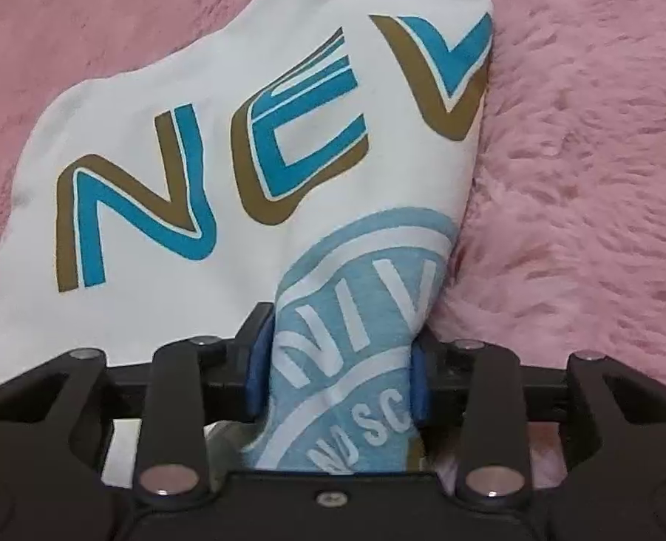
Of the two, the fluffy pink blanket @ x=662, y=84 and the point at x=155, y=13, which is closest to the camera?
The fluffy pink blanket @ x=662, y=84 is closest.

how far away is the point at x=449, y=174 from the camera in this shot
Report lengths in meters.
Roughly 0.132 metres from the viewpoint.

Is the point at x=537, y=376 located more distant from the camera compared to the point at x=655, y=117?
No.

